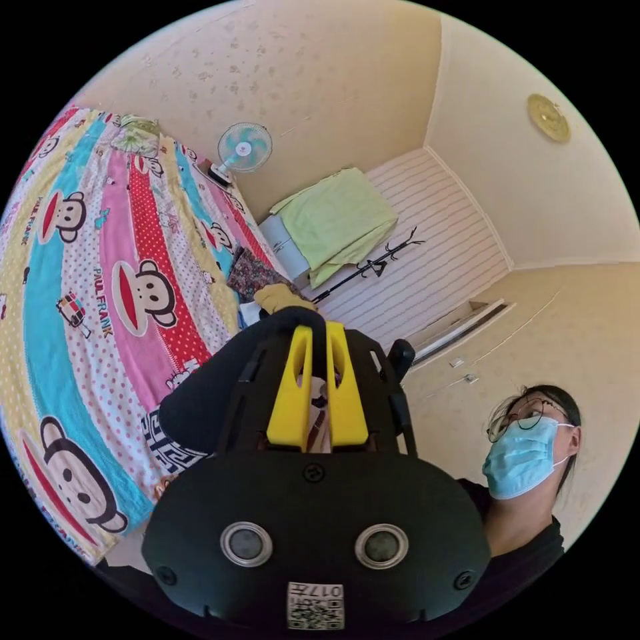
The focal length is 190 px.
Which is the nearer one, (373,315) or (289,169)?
(289,169)

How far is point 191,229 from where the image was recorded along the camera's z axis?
23.03 inches

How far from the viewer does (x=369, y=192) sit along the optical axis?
1.92 meters

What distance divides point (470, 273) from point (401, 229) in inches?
46.99

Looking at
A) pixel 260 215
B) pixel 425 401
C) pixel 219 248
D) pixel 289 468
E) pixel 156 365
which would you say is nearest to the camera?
pixel 289 468

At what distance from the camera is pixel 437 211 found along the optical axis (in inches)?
81.25

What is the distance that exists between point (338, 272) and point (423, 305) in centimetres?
123.6

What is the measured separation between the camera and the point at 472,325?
1.62 meters

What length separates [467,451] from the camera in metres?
0.58

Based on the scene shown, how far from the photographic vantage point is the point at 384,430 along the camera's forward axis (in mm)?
64

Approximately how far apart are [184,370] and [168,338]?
88 millimetres

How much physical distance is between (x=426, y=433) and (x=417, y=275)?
6.710ft

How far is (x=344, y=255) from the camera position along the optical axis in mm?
2112

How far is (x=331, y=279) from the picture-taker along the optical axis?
7.841 ft

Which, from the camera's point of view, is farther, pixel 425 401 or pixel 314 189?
pixel 314 189

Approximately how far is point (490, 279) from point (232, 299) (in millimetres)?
3243

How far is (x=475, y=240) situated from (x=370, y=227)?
1.69 meters

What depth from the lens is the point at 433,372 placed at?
1372 mm

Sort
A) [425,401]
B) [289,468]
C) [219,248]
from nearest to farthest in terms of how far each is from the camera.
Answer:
[289,468] → [219,248] → [425,401]

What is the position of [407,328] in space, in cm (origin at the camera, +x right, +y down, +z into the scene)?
(115.4, 1.8, 246.0)

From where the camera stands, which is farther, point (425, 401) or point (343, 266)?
point (343, 266)

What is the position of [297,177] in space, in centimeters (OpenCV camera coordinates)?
(-30.1, -171.0, 174.5)

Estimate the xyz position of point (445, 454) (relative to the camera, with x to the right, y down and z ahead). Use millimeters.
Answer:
(572, 598, 655)
